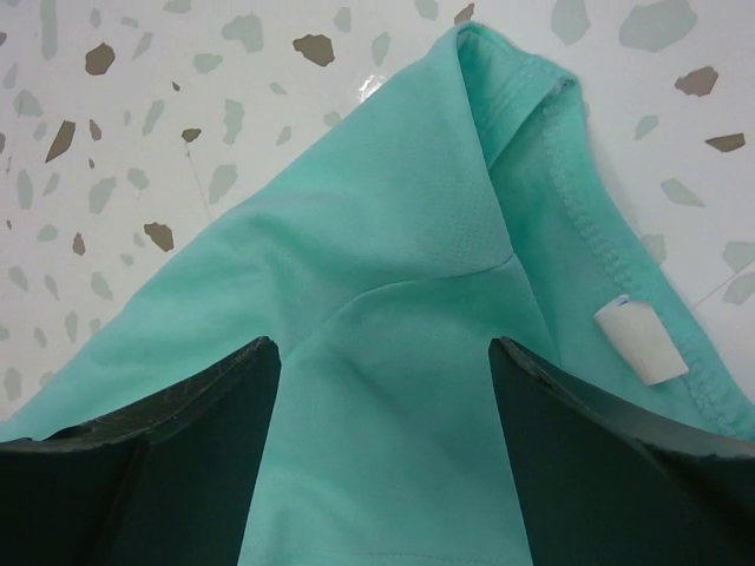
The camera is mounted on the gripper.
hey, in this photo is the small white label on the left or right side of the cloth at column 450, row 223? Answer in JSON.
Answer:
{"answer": "right"}
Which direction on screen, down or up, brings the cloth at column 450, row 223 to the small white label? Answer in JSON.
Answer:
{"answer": "down"}
